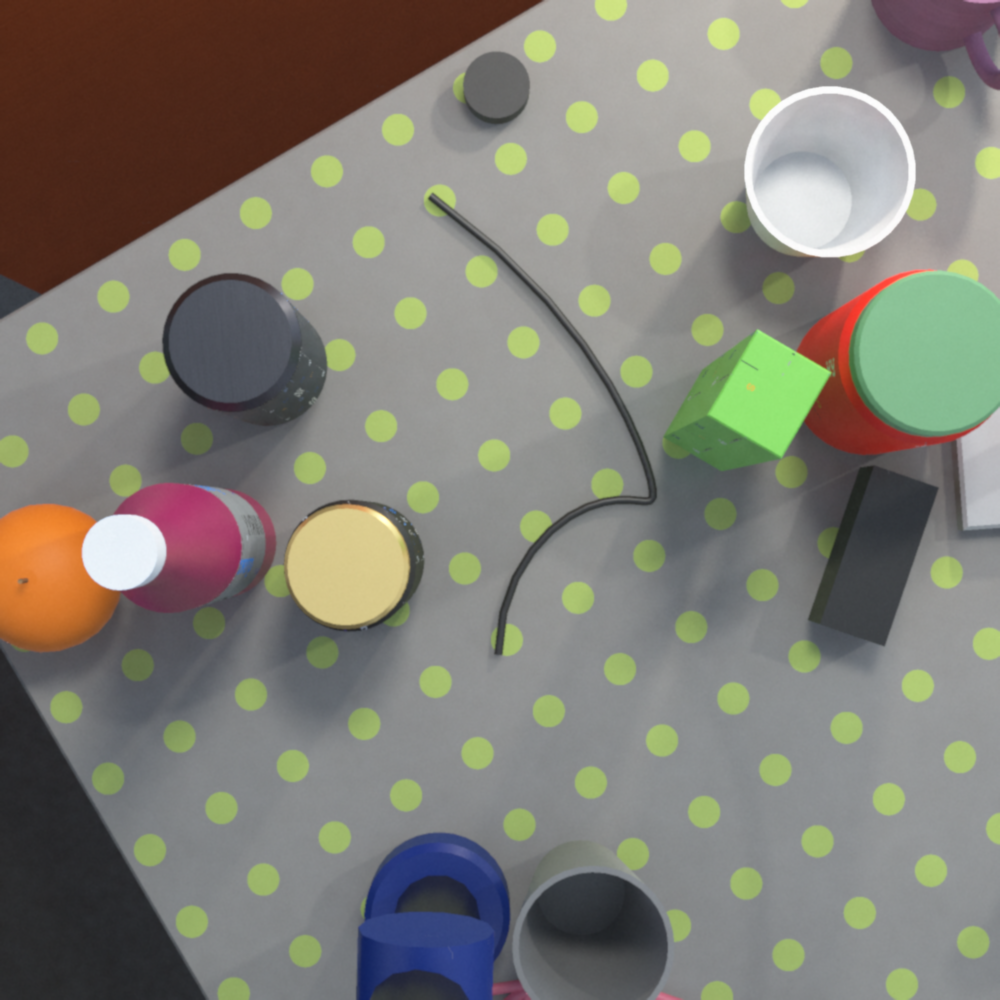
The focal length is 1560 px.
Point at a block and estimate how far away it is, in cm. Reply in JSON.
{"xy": [873, 554], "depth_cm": 82.4}
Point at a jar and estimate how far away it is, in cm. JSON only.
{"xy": [353, 564], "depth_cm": 74.3}
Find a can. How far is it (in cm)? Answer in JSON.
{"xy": [244, 350], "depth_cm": 73.7}
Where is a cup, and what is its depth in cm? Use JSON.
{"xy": [591, 930], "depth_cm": 85.1}
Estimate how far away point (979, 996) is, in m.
0.85
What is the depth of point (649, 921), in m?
0.79
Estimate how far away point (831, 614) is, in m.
0.82
